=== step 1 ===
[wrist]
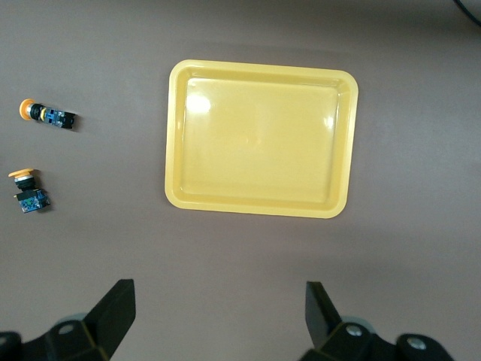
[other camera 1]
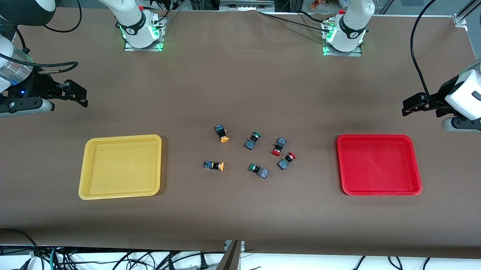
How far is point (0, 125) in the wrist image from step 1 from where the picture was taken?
54.9 cm
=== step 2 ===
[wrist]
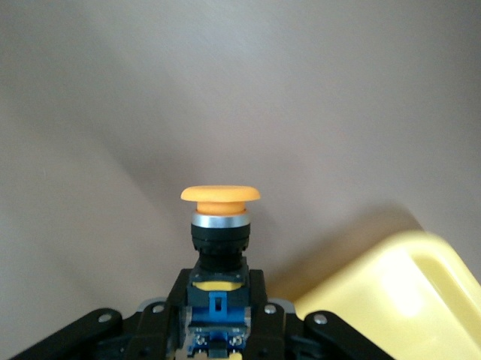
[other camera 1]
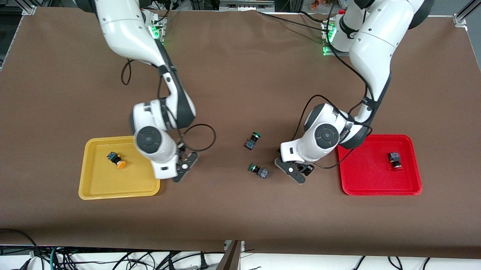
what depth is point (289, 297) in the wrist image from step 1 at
58.2 cm
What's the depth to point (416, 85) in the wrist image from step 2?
22.1 cm
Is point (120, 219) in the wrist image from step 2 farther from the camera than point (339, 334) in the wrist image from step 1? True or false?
true
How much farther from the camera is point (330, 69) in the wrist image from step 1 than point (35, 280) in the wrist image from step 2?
27.1 cm
